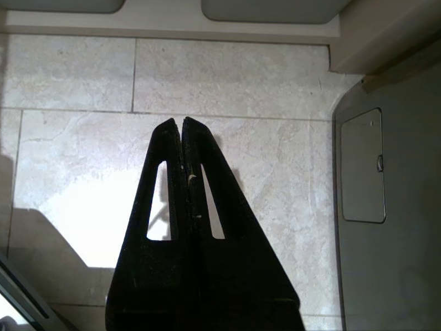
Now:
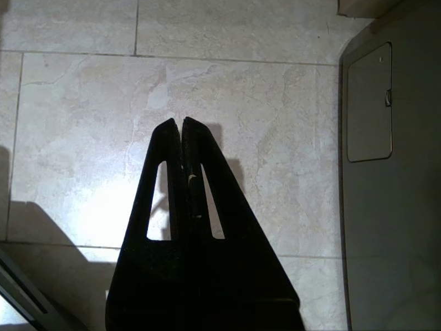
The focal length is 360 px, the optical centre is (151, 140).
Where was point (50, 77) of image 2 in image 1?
[48, 134]
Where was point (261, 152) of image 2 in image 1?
[257, 207]
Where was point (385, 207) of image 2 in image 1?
[382, 270]
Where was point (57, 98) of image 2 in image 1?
[56, 155]
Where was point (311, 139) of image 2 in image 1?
[307, 195]
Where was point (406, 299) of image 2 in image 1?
out of view
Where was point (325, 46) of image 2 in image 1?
[318, 102]
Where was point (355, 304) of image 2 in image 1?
out of view
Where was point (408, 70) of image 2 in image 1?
[398, 138]
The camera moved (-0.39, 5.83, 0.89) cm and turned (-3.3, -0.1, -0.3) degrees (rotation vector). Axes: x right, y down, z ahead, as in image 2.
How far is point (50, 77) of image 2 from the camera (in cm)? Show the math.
Same point in image 1: (48, 134)
Lens distortion: small
Corrected for the turn = (48, 134) rotated by (3.3, 0.1, 0.3) degrees = (48, 113)
Shift in y = 113 - 77 = 36 px
Pixels from centre = 113 - 140 = -27 px
Depth = (focal length * move down - pixels from centre * move ahead) / shift = (360 * 5.83 - (-27) * 0.89) / 36 = (2098.8 - (-24.03)) / 36 = 2122.83 / 36 = 59.0 cm
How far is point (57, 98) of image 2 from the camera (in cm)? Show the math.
Same point in image 1: (56, 155)
Lens distortion: small
Corrected for the turn = (56, 155) rotated by (3.3, 0.1, 0.3) degrees = (57, 134)
Shift in y = 134 - 98 = 36 px
Pixels from centre = 134 - 140 = -6 px
Depth = (focal length * move down - pixels from centre * move ahead) / shift = (360 * 5.83 - (-6) * 0.89) / 36 = (2098.8 - (-5.34)) / 36 = 2104.14 / 36 = 58.4 cm
